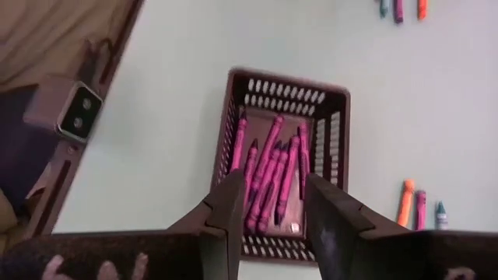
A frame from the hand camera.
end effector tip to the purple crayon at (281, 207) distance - 0.141 m.
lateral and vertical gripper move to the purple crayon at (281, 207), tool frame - 0.016 m right; 0.087 m down.
